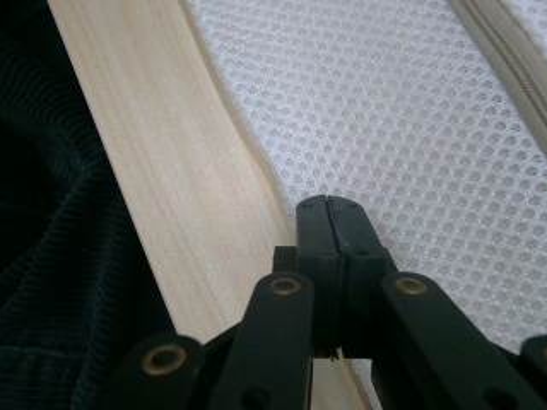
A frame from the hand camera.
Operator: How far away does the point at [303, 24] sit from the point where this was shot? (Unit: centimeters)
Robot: approximately 12.0 centimeters
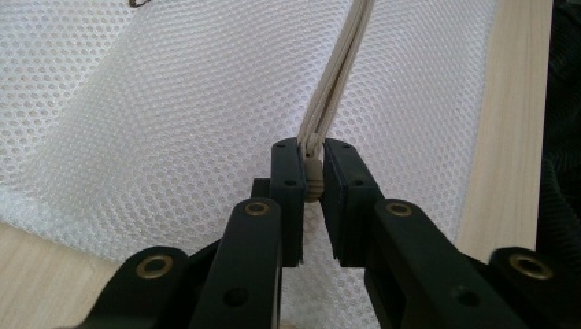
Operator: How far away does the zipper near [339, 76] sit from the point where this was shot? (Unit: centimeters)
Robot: approximately 16.2 centimeters
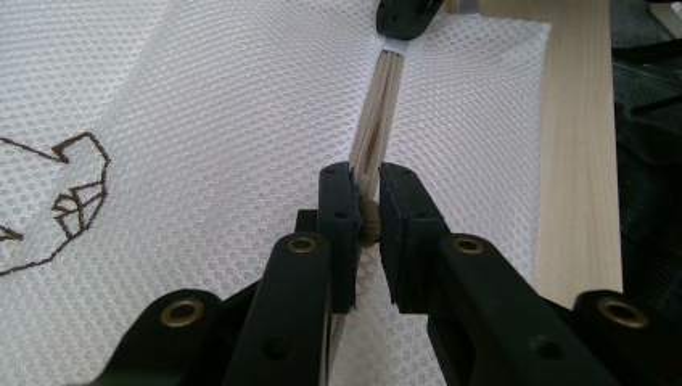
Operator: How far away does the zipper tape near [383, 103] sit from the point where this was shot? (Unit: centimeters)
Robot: approximately 17.0 centimeters
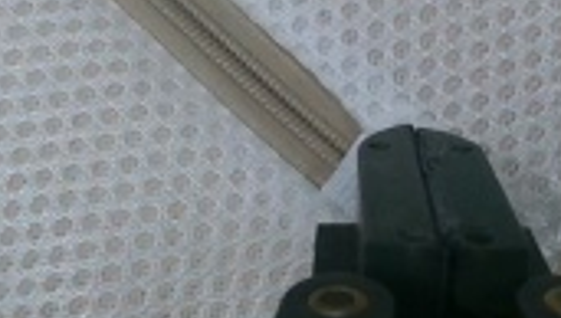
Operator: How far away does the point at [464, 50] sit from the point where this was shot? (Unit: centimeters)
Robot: approximately 9.7 centimeters
